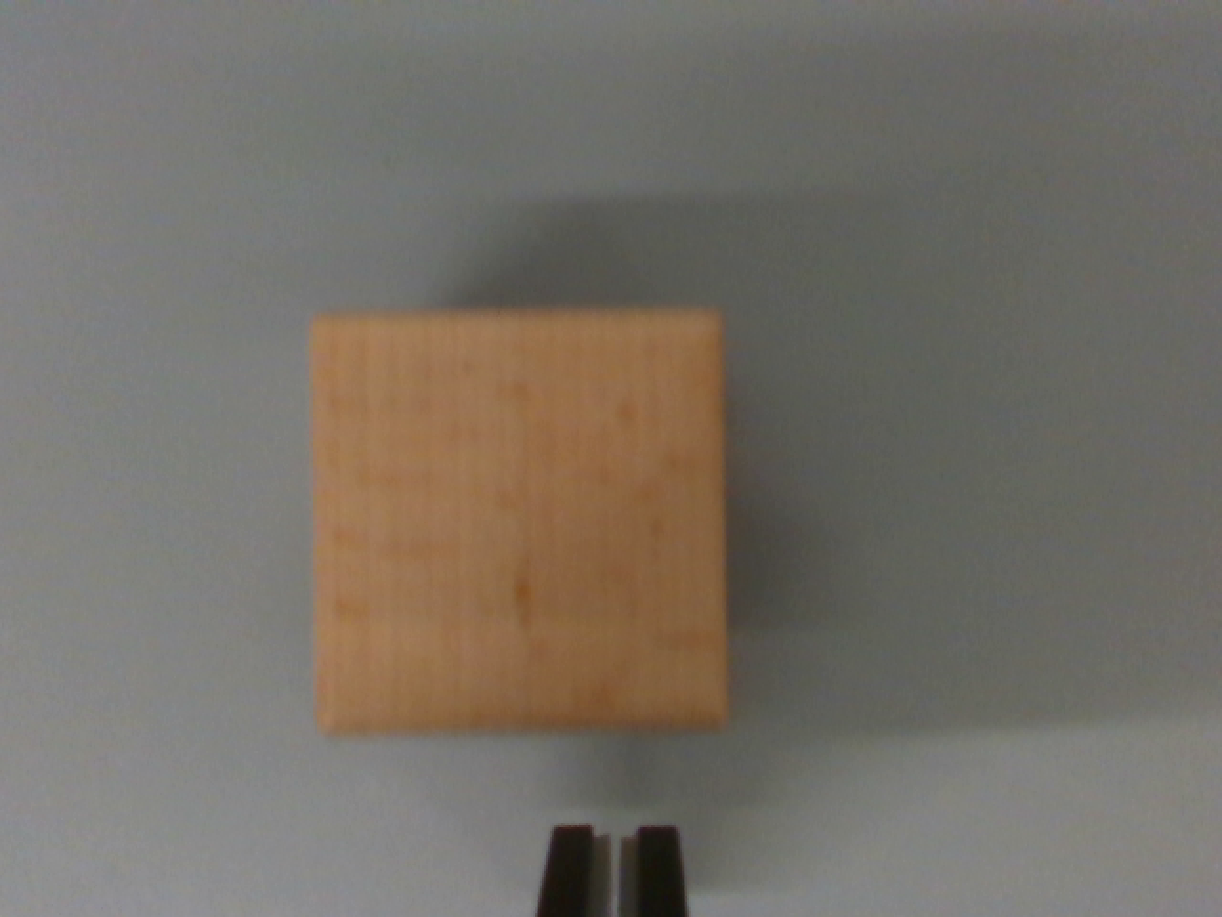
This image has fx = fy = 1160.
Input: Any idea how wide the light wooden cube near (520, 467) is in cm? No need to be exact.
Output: 4
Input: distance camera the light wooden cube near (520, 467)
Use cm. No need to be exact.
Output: 12
